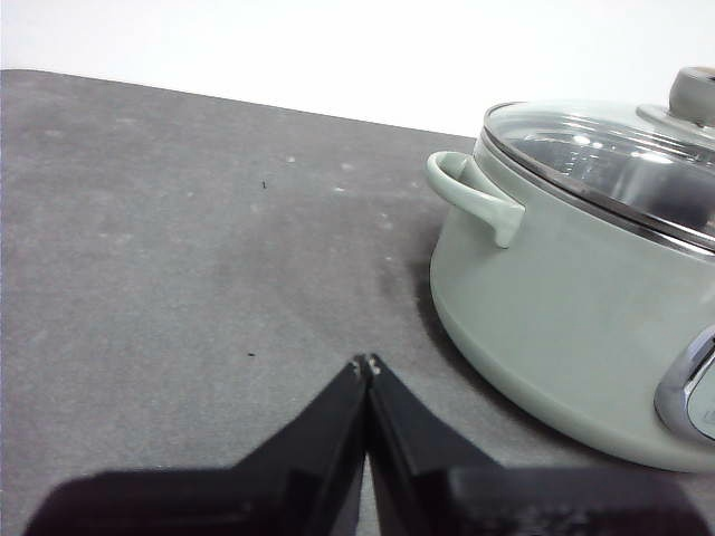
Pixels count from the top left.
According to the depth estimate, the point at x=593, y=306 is 9.4 inches from the camera.
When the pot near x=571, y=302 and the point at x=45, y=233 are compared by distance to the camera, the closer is the pot near x=571, y=302.
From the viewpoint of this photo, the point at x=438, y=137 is 30.5 inches away.
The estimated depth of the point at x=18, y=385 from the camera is 9.9 inches.
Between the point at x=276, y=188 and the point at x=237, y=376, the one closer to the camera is the point at x=237, y=376.
